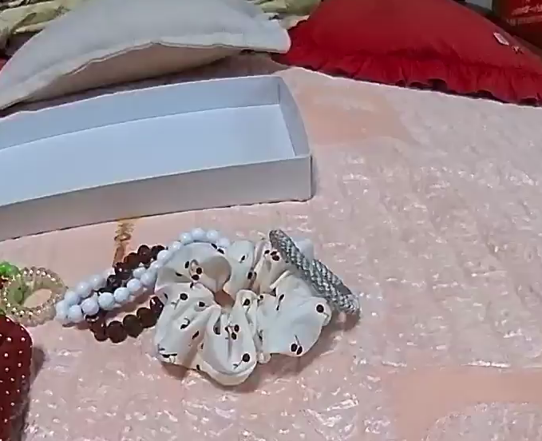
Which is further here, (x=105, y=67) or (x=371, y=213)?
(x=105, y=67)

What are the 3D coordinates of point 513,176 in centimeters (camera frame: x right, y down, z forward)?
(20.1, -4.8, 38.0)

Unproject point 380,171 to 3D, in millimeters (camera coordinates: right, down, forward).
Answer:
(85, -41, 381)

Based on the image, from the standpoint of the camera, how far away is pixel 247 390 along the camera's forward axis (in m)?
0.21

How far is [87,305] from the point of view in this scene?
9.71 inches

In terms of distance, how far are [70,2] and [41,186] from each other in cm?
76.6

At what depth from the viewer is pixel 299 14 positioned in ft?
3.63

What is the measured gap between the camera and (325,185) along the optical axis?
36.3 cm

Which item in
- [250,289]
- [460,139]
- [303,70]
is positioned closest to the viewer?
[250,289]

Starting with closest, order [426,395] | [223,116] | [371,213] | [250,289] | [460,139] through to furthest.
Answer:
[426,395]
[250,289]
[371,213]
[460,139]
[223,116]

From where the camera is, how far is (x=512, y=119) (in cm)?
49.9

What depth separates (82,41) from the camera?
578 mm

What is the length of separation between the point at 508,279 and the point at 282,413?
0.16 m

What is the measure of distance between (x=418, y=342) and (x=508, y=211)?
16.0 cm

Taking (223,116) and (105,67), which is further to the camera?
(105,67)

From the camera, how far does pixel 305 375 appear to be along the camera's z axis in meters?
0.22

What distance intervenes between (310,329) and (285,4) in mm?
1044

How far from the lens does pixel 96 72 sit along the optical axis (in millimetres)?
582

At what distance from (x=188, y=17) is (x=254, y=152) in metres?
0.27

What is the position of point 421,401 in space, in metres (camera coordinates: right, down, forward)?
(0.068, 0.078, 0.201)

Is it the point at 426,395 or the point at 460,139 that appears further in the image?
the point at 460,139

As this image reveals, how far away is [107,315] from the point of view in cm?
25.8

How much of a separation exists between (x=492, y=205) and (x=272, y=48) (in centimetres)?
32.9
